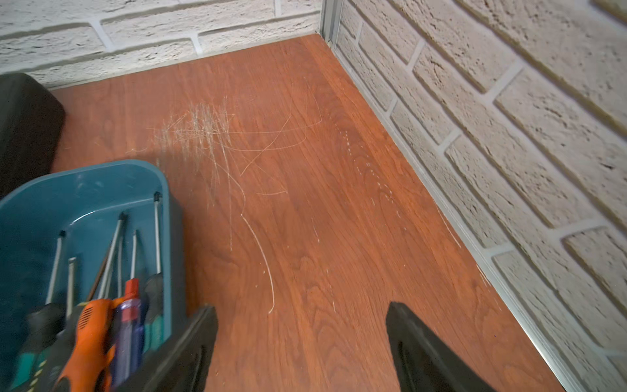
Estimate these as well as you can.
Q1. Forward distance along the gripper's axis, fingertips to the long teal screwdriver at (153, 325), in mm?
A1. 68

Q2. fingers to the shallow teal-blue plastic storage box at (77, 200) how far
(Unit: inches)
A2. 12.3

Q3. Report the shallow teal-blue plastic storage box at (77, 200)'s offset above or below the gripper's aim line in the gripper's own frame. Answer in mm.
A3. down 32

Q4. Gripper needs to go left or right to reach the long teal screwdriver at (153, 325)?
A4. left

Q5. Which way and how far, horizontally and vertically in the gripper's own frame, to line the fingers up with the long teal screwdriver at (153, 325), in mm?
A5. left 142, then down 105

